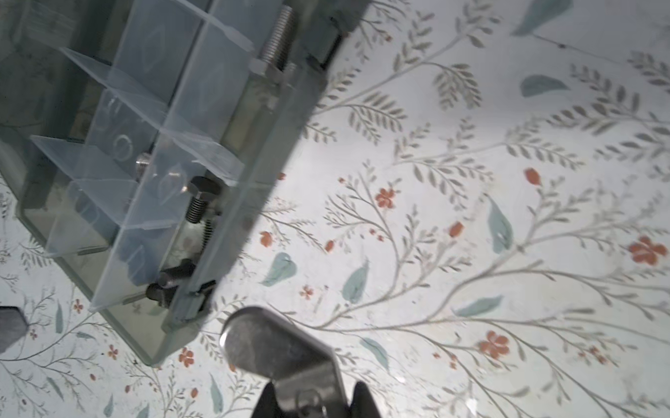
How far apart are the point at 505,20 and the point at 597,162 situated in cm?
9.1

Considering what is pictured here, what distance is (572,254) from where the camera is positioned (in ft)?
0.64

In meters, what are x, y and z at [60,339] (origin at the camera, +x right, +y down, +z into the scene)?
(-0.296, 0.131, 0.342)

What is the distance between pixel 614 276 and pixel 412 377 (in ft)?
0.41

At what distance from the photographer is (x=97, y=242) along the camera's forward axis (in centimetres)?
29.7

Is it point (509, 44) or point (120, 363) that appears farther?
point (120, 363)

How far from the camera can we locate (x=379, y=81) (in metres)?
0.23

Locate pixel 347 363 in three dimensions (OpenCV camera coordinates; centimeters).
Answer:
(0.8, 10.3, 23.8)

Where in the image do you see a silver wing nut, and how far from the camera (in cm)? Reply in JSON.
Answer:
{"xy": [271, 347], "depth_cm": 8.4}

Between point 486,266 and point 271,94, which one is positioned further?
point 271,94

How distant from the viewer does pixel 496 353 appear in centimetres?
20.7

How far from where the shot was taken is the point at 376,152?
0.23 meters

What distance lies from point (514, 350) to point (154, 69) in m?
0.31

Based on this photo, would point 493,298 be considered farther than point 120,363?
No

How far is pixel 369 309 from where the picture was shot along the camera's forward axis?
9.14 inches

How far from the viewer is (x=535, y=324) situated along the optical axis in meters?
0.20

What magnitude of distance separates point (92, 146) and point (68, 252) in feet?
0.32

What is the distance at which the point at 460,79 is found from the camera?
210 mm
